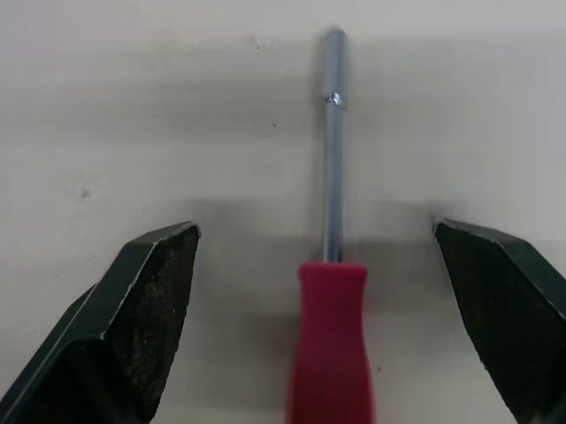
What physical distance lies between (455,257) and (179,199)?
0.08 m

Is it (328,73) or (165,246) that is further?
(328,73)

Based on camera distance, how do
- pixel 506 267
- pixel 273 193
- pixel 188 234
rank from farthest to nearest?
pixel 273 193
pixel 188 234
pixel 506 267

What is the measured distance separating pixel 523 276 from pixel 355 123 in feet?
0.24

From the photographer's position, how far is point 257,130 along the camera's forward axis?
12.1 centimetres

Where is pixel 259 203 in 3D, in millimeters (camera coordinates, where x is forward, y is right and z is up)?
(112, -8, 2)

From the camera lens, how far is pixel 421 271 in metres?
0.10

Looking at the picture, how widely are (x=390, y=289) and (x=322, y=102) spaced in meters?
0.07

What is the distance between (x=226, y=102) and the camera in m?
0.13

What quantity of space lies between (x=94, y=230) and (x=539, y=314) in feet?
0.40

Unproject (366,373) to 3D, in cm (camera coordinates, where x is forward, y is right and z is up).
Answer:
(7.9, 1.9, -3.7)

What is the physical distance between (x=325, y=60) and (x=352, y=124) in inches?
1.13

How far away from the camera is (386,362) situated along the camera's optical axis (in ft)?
0.29

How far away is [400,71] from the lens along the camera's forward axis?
0.12m

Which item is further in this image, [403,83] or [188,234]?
[403,83]

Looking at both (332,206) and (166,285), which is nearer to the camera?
(166,285)

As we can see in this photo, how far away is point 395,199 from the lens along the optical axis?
110 mm

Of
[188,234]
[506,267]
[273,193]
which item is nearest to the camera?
[506,267]

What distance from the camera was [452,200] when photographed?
109mm

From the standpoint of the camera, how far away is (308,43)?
0.13m

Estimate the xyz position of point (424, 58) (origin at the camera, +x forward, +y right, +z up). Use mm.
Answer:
(127, 52, 56)

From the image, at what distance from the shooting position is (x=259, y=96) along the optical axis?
12.6 cm

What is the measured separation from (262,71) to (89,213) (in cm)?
8.0
